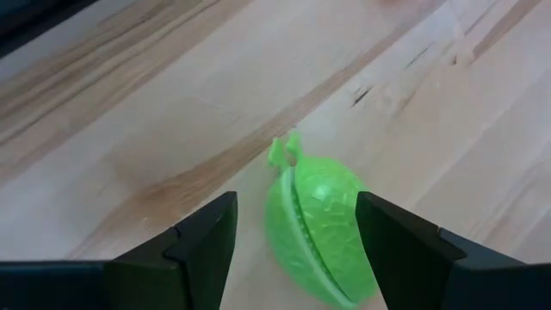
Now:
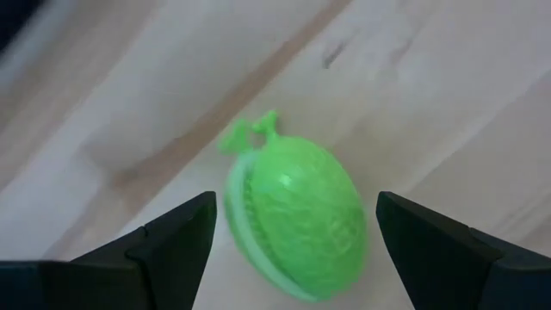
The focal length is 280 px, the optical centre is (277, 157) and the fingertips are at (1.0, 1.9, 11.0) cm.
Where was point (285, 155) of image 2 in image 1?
[320, 170]
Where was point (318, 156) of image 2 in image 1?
[346, 173]
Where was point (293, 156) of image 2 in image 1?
[326, 171]
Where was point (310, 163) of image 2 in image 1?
[340, 178]
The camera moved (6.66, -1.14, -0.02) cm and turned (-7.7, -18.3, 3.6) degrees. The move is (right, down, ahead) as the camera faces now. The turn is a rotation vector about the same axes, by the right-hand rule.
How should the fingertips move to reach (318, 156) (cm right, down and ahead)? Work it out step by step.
In image 1: (346, 173)
Lens distortion: small
Corrected for the turn = (346, 173) rotated by (7.7, 18.3, -3.6) degrees = (453, 126)
Disparity in x = 453 - 318 = 135 px
Pixels from centre = 453 - 277 = 176 px
Depth = (focal length · move right - pixels from centre · move ahead) / disparity = (280 · 6.66 - 176 · (-0.02)) / 135 = (1864.8 - (-3.52)) / 135 = 1868.32 / 135 = 13.8 cm
Right of the camera = (x - centre x) · depth / focal length = (318 - 277) · 13.8 / 280 = 2.0 cm
Down from the camera = (y - centre y) · depth / focal length = (156 - 157) · 13.8 / 280 = 0.0 cm
Offset = (right, down, depth) - fingertips = (2.0, 0.0, 13.8) - (1.0, 1.9, 11.0) = (1.0, -1.9, 2.8) cm
Between the fingers? no
